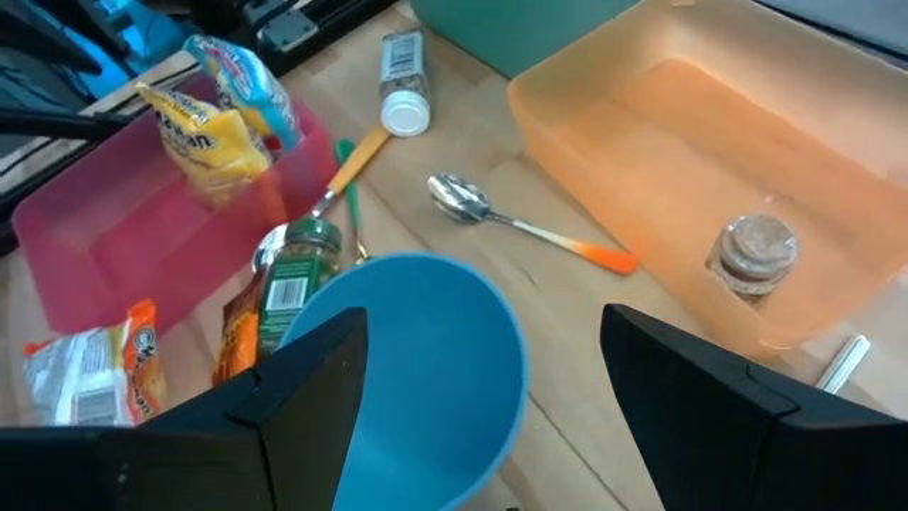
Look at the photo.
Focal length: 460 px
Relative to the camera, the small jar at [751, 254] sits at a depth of 25.5 cm.
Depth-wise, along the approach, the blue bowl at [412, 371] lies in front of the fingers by 16.9 cm.
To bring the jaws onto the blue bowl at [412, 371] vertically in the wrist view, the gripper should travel 13.1 cm down.
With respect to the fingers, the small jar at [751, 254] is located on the right.
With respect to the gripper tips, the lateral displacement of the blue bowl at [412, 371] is 3.8 cm left.
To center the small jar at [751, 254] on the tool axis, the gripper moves 15.5 cm right and 3.6 cm down.
